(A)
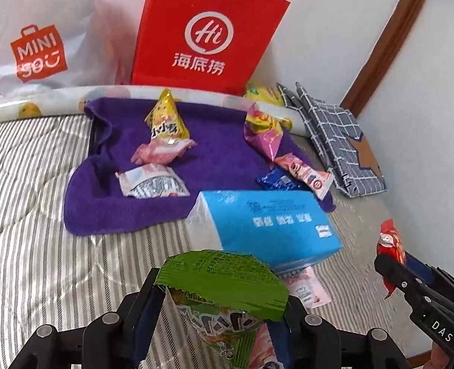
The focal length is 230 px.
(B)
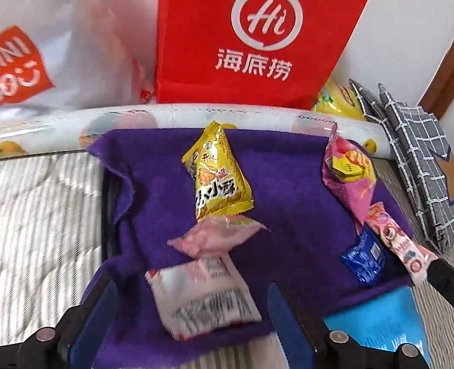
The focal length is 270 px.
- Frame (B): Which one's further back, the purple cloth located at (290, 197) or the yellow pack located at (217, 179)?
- the purple cloth
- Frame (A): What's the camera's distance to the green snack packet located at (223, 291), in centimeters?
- 7.8 centimetres
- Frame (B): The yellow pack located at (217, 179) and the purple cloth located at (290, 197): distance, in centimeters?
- 10.5 centimetres
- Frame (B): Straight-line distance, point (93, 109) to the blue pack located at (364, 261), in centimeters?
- 32.9 centimetres
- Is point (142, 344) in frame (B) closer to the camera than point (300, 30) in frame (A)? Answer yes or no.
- yes
